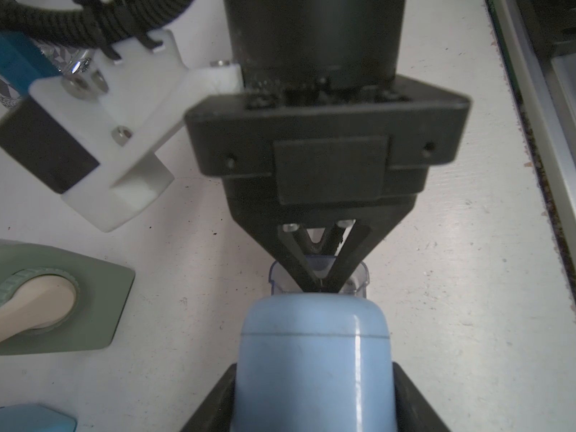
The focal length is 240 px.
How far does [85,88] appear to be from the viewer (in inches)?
3.50

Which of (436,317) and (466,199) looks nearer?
(436,317)

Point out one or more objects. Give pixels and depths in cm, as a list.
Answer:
- sharpener (313, 347): 7.0 cm

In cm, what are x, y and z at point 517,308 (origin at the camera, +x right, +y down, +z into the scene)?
(13.2, 5.0, 12.9)

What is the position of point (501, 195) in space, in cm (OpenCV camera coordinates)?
(14.1, -1.3, 15.3)

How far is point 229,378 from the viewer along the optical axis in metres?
0.081

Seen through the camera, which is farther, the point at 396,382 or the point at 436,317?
the point at 436,317

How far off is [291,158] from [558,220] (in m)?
0.186

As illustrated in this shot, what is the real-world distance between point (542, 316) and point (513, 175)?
85 mm

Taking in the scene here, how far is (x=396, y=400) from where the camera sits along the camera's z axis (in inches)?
2.93

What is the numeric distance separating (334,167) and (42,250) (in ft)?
0.573

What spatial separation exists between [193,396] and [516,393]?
0.189m

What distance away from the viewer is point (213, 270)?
0.185m

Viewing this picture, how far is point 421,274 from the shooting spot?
14.8 centimetres

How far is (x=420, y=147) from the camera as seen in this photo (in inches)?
2.35

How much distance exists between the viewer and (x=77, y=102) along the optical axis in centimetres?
8.8

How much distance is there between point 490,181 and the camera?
15.8 centimetres

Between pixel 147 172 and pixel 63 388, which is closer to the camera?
pixel 147 172
